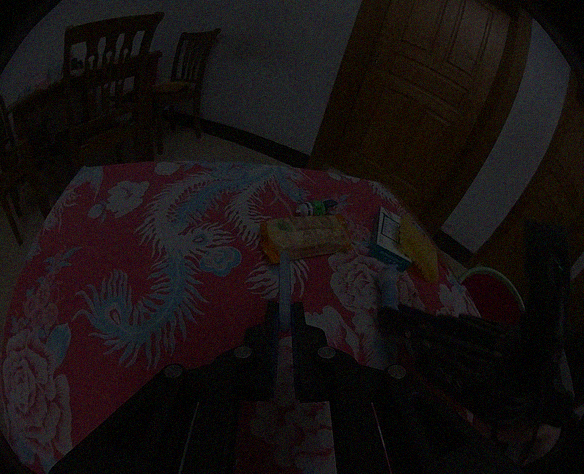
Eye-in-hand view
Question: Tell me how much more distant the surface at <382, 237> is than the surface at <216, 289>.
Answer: around 0.068 m

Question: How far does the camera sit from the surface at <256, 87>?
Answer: around 1.229 m

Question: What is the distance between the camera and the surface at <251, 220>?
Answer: around 0.241 m

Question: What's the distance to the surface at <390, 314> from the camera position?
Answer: around 0.168 m

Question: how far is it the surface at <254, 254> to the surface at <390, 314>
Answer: around 0.133 m

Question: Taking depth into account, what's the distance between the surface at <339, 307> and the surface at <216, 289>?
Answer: around 0.107 m

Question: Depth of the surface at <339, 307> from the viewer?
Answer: around 0.193 m

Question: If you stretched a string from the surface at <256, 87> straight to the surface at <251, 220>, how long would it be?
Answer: around 1.469 m

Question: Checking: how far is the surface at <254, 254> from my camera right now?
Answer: around 0.210 m

